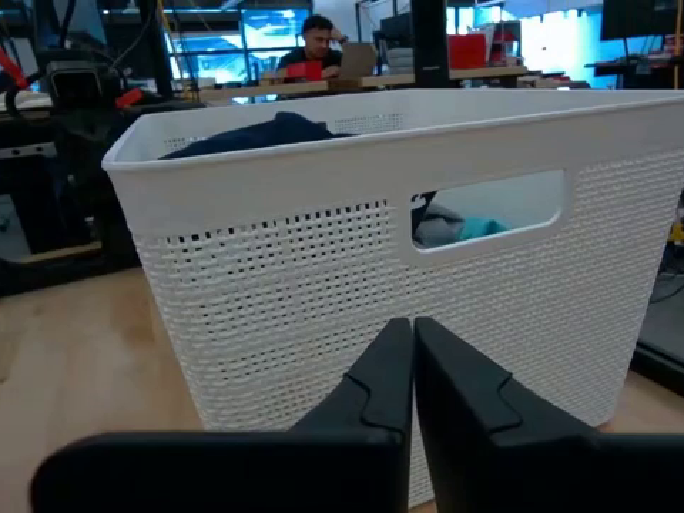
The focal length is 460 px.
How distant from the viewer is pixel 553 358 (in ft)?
0.859

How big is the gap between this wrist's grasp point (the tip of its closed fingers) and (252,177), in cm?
8.7

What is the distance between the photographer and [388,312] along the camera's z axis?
20.9 cm

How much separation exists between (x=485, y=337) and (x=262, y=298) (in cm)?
12.0

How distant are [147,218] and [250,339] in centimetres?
6.2

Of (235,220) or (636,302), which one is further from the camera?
(636,302)

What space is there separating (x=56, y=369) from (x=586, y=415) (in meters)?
0.459

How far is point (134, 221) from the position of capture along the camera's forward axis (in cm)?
16.2

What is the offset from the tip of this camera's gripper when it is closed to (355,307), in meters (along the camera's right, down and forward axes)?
(-0.010, 0.003, 0.093)

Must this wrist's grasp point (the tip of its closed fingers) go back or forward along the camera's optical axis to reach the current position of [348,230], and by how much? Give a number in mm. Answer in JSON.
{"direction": "forward", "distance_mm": 77}

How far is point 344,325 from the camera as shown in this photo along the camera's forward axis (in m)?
0.202

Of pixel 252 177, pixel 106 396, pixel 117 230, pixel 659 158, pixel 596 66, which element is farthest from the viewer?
pixel 596 66

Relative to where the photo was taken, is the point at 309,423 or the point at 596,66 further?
the point at 596,66

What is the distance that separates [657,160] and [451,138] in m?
0.140

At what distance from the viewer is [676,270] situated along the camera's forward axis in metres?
2.230

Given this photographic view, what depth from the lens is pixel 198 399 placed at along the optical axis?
194 mm

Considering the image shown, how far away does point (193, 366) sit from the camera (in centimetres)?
18.7

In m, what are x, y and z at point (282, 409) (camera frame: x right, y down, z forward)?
(-0.026, 0.067, 0.204)

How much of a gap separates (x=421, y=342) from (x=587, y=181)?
0.182 m

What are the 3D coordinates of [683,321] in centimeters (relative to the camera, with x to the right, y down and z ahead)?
(142.7, 27.1, 184.5)

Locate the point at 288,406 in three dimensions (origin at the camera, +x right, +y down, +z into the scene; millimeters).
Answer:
(-23, 66, 205)

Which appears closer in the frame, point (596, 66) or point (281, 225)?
point (281, 225)

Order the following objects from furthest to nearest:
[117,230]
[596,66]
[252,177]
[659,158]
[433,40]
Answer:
[596,66] → [433,40] → [117,230] → [659,158] → [252,177]

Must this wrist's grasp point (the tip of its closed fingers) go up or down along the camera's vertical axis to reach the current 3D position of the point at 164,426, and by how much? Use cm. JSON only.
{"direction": "down", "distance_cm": 11.3}

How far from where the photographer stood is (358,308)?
0.202 m

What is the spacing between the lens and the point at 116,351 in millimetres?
473

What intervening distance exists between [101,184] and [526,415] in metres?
0.687
